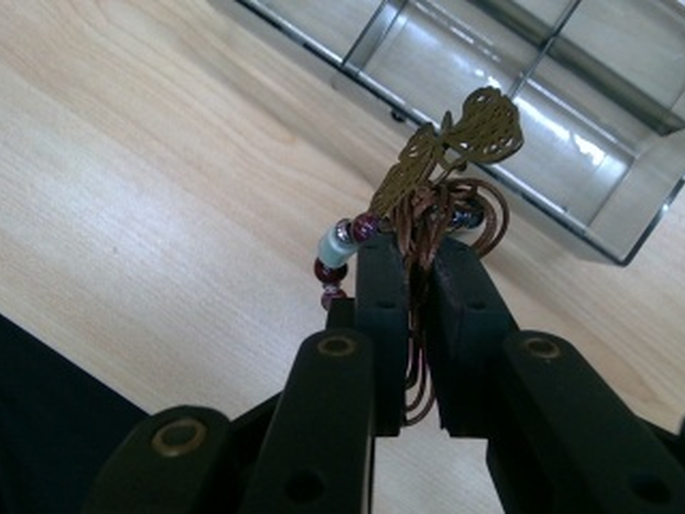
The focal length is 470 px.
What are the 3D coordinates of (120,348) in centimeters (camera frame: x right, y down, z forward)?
(-9.6, 4.0, 21.0)

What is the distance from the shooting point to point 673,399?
0.192 m

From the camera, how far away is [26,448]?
0.233 metres

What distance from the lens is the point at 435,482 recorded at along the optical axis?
0.202 m

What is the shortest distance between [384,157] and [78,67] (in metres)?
0.138

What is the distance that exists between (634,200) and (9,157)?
0.270 m

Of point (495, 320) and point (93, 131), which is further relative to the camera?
point (93, 131)

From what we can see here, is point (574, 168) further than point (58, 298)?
No

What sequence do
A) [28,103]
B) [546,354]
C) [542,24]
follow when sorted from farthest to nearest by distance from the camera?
[28,103] > [542,24] > [546,354]

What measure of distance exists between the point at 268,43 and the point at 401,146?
0.071 metres

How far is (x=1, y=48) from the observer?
0.210 metres

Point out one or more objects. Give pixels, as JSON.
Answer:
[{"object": "clear compartment box", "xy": [606, 138]}, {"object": "beaded bracelet", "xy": [433, 183]}]

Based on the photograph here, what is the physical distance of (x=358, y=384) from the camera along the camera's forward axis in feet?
0.209

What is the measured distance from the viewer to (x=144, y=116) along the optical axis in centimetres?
20.5

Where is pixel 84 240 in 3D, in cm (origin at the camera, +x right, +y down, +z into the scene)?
(-11.2, -0.7, 21.0)

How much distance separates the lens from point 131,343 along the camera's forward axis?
8.23 inches

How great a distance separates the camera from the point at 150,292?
0.208 meters

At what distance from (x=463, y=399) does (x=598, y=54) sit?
17.7 cm
